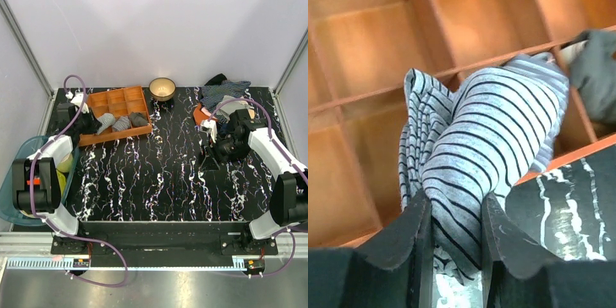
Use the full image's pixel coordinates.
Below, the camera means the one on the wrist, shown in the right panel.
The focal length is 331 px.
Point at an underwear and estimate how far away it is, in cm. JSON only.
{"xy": [489, 131], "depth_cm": 14.1}
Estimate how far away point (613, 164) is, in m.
0.31
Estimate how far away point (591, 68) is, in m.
0.24
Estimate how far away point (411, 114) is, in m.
0.17
